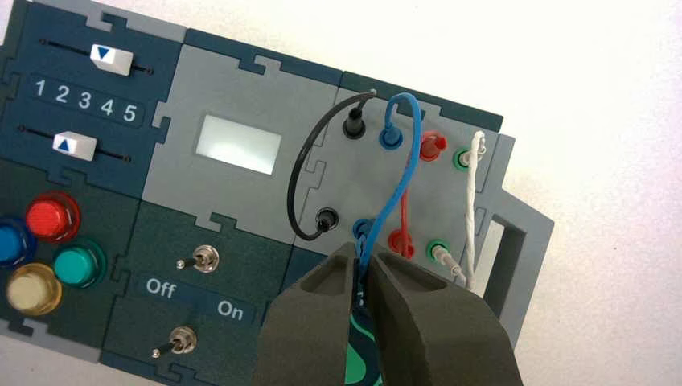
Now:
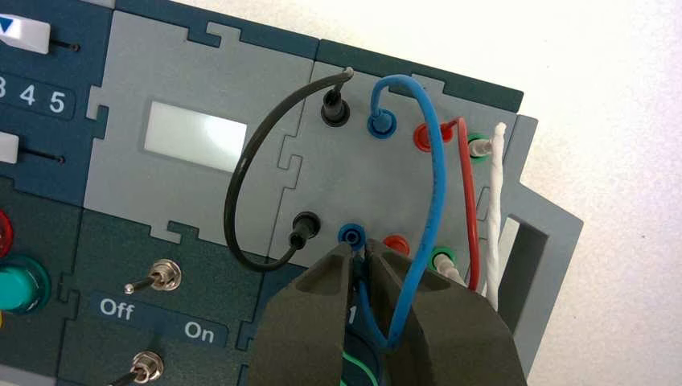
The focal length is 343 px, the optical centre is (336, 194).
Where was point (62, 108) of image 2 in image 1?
[133, 118]
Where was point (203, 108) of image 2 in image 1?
[247, 122]
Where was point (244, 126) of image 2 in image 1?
[279, 137]
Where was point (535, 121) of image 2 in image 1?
[513, 139]
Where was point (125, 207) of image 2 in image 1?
[176, 200]
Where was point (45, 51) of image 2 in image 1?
[126, 74]
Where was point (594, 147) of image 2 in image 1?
[569, 169]
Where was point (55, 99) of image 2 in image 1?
[128, 111]
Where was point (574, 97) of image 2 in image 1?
[551, 126]
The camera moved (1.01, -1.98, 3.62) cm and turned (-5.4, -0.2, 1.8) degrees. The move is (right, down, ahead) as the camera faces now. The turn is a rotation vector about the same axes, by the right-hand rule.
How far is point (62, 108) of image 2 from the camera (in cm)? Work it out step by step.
In image 1: (133, 118)
Lens distortion: small
Without the rotation = (133, 118) rotated by (5.4, 0.2, -1.8) degrees = (127, 90)
Parallax in x = 127 − 62 = 65 px
Pixels from centre = 127 − 336 = -209 px
Depth = (focal length × move right − pixels from centre × move ahead) ÷ parallax = (343 × 1.01 − (-209) × 3.62) ÷ 65 = (346.43 − (-756.58)) ÷ 65 = 1103.01 ÷ 65 = 17.0 cm
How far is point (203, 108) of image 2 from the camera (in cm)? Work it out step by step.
In image 1: (247, 122)
Lens distortion: small
Without the rotation = (247, 122) rotated by (5.4, 0.2, -1.8) degrees = (243, 90)
Parallax in x = 243 − 203 = 40 px
Pixels from centre = 243 − 336 = -93 px
Depth = (focal length × move right − pixels from centre × move ahead) ÷ parallax = (343 × 1.01 − (-93) × 3.62) ÷ 40 = (346.43 − (-336.66)) ÷ 40 = 683.09 ÷ 40 = 17.1 cm
